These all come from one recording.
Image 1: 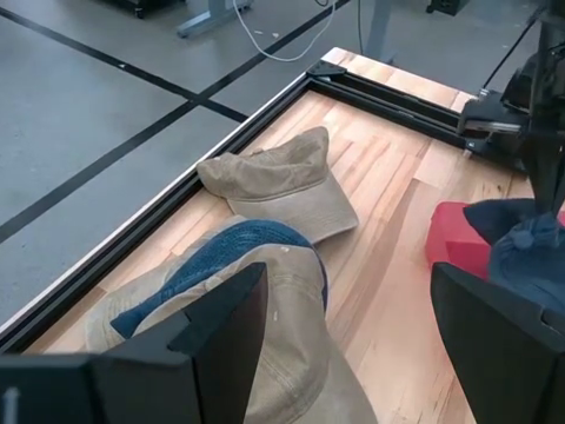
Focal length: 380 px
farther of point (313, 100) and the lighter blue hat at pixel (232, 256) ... Point (313, 100)
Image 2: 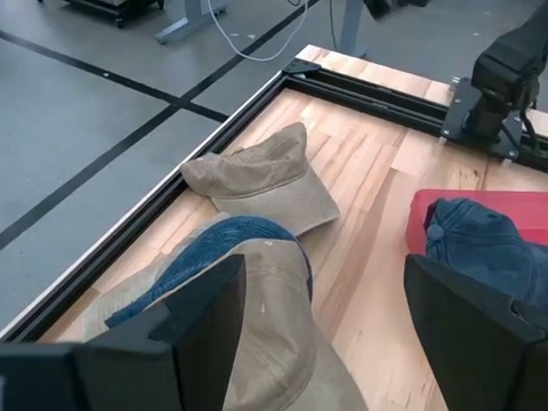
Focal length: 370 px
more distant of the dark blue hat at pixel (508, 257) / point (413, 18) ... Point (413, 18)
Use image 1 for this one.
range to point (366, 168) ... 586 mm
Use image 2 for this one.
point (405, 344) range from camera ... 396 mm
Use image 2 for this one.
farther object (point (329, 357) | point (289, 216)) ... Point (289, 216)
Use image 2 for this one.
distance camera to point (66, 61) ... 2533 mm
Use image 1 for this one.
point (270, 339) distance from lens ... 324 mm
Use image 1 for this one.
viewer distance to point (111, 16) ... 2846 mm
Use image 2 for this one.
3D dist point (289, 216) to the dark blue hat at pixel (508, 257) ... 252 mm
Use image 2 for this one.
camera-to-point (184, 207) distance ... 526 mm
